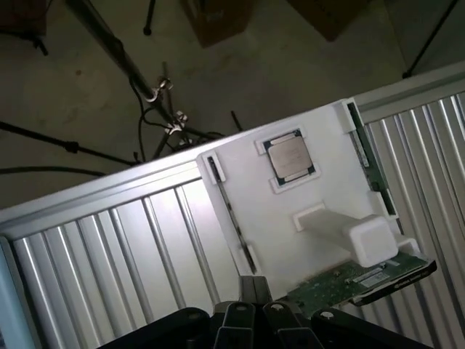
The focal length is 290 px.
I'm about to grab the square silver processor chip. How wide is it?
(A) 10 cm
(B) 1 cm
(C) 4 cm
(D) 2 cm
C
Work out how far the square silver processor chip is from the camera's viewpoint.
(A) 48 cm
(B) 32 cm
(C) 21 cm
B
